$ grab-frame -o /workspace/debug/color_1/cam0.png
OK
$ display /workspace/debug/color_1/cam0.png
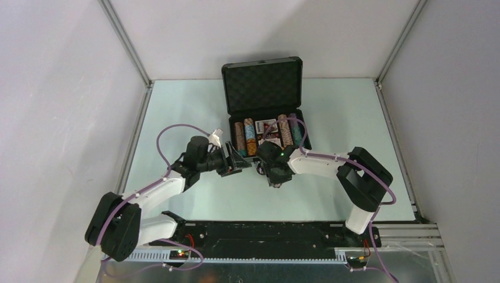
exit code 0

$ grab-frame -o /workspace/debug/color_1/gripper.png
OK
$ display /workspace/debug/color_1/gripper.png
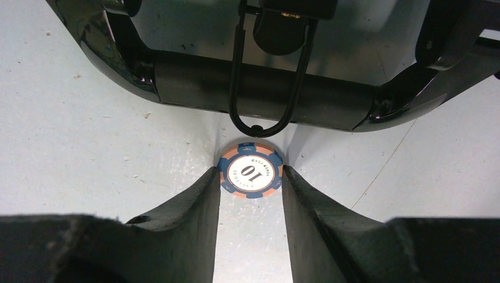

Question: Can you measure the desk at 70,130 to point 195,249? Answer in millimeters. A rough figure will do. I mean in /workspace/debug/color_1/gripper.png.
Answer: About 110 mm.

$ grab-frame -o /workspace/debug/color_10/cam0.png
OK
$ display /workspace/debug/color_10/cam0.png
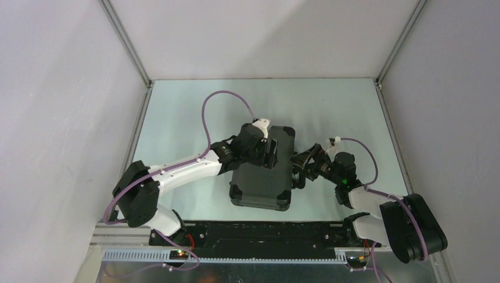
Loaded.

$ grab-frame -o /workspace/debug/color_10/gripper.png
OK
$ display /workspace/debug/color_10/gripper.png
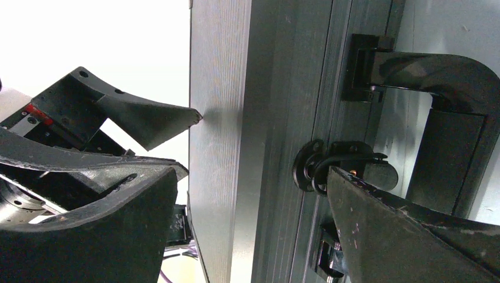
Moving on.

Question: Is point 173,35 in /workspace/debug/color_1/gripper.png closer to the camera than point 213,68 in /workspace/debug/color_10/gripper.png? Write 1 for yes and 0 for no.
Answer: 1

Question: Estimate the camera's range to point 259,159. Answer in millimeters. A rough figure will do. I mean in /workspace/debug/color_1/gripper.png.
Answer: About 144 mm.

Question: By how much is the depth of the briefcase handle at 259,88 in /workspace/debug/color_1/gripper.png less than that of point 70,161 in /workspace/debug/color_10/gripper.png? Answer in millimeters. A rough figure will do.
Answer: 62 mm.

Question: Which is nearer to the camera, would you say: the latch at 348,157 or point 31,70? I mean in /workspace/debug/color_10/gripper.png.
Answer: The latch at 348,157.

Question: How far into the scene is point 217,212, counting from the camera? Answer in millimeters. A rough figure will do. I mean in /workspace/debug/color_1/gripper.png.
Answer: About 118 mm.

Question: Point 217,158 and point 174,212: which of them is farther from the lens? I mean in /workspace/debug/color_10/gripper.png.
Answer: Point 174,212.

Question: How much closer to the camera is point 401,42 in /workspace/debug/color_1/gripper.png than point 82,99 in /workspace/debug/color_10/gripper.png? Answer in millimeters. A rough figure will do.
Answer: 117 mm.

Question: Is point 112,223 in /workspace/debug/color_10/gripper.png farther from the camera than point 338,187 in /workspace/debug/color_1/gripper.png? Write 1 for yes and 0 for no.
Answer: 0

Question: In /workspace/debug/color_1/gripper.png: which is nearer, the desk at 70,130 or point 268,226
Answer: The desk at 70,130.

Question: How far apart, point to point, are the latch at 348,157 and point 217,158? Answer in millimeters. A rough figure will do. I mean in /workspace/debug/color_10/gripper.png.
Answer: About 99 mm.

